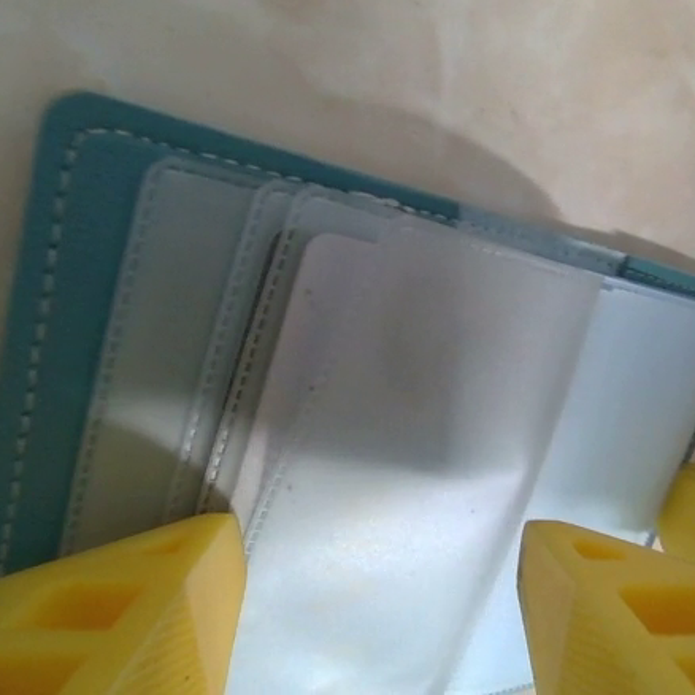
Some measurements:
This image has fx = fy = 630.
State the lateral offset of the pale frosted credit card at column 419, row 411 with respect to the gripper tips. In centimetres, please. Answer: right by 0.6 cm
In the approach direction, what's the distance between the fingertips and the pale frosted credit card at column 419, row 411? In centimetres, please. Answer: about 1.7 cm
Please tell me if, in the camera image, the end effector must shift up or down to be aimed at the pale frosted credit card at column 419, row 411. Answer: up
